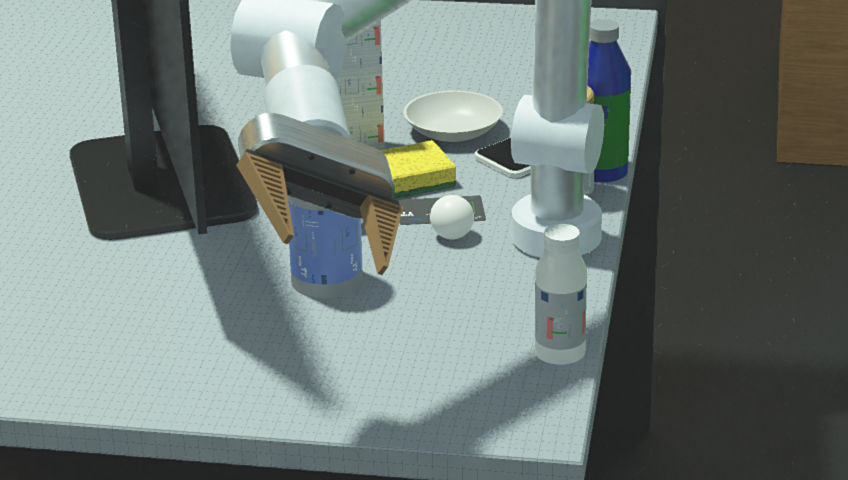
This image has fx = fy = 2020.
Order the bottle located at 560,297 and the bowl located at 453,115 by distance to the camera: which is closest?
bottle
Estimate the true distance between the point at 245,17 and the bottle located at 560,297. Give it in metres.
0.37
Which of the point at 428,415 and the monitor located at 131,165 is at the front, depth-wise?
point at 428,415
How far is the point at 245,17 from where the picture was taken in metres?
1.58
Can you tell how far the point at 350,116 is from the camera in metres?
2.09
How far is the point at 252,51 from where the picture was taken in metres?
1.58
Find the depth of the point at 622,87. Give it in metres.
2.03
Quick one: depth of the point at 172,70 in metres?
1.81
